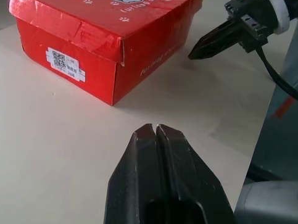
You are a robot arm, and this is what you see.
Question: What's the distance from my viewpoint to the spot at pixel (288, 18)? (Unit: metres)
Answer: 0.281 metres.

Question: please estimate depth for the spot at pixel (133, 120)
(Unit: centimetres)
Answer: 25.9 centimetres.

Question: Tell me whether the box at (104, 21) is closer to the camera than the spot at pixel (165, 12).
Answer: Yes.

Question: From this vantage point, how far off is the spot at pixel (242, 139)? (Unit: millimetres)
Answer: 269 millimetres.

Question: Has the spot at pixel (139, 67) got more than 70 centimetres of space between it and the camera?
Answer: No.

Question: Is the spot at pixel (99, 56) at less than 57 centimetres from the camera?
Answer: Yes.

